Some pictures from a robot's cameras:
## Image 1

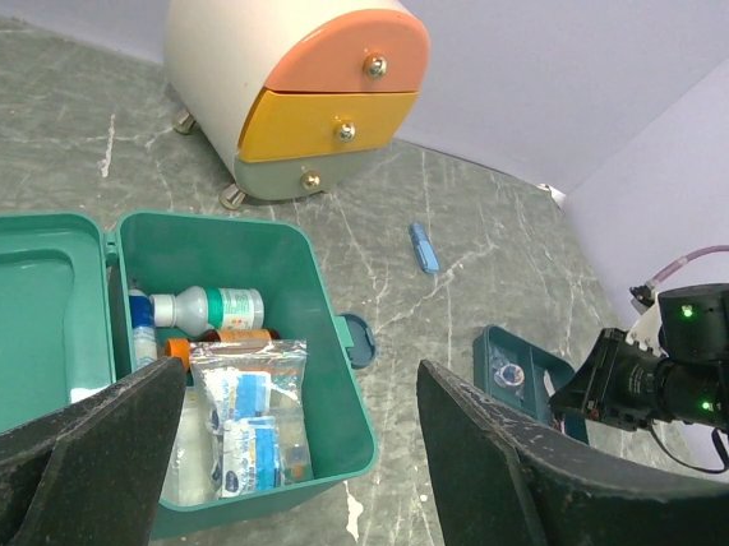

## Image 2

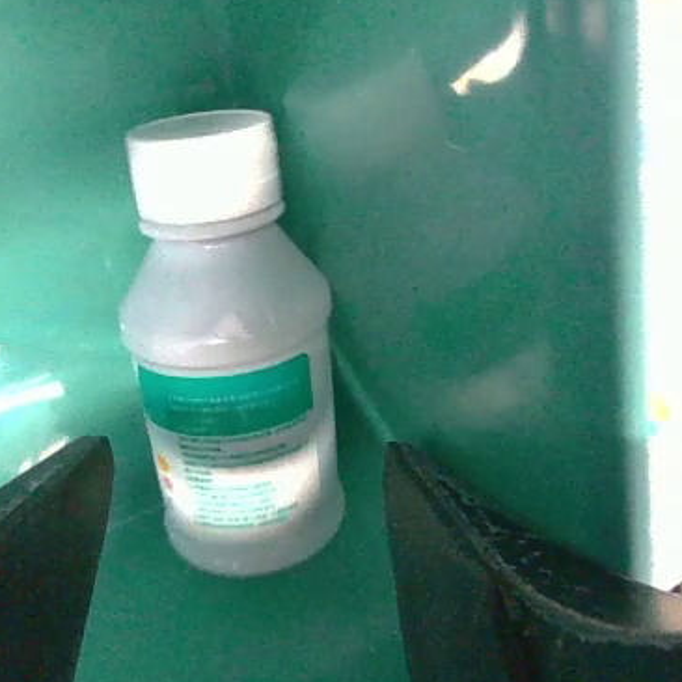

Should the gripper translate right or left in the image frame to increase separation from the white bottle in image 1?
right
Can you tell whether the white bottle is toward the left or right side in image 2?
left
